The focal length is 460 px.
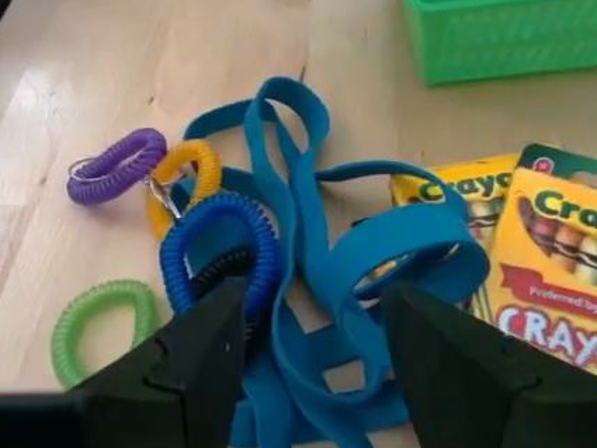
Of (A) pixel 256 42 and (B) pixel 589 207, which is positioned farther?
(A) pixel 256 42

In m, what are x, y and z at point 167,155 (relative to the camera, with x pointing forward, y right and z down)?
(0.214, -0.062, -0.033)

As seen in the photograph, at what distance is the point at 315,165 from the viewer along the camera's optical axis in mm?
227

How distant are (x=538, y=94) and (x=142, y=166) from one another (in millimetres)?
200

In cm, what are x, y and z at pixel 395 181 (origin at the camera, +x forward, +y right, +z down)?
(19.2, 4.0, -1.8)

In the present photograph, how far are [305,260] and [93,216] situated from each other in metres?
0.116

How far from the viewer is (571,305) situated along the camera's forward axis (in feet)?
0.490

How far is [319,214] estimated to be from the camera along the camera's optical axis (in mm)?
196

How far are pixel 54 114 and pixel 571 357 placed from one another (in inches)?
11.22

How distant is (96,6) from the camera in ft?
1.053

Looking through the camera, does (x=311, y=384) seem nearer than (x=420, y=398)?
No

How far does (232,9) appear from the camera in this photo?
0.300 m

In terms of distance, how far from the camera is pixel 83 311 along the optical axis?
0.198 m

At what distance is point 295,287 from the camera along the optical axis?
0.195m

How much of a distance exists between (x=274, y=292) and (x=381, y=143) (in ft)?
0.318

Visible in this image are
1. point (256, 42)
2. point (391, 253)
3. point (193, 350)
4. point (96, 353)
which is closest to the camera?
point (193, 350)

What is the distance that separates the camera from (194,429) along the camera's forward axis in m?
0.063
